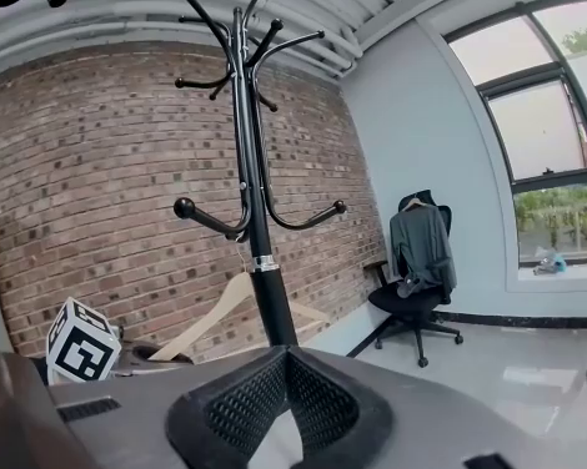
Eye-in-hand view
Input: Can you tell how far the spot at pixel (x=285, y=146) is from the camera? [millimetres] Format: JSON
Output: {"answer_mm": 1260}
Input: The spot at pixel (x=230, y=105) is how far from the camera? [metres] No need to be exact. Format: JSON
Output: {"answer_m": 1.05}
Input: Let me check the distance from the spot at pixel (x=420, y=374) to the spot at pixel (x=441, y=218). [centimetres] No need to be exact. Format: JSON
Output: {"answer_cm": 109}
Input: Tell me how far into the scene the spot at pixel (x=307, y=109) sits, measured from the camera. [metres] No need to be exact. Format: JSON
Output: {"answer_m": 1.49}
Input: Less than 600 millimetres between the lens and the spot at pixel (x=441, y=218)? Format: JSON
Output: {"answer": false}
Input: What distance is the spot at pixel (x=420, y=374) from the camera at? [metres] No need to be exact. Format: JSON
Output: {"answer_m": 0.89}
